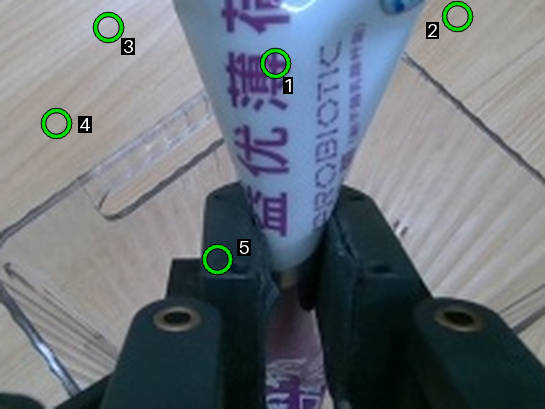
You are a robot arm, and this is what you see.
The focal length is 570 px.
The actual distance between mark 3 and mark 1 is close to 26.3 centimetres.
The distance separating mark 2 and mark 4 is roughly 21.7 centimetres.
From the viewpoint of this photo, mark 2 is 30.8 centimetres away.
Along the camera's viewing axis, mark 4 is 26.8 centimetres out.
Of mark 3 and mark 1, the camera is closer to mark 1.
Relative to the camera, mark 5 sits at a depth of 8.1 centimetres.
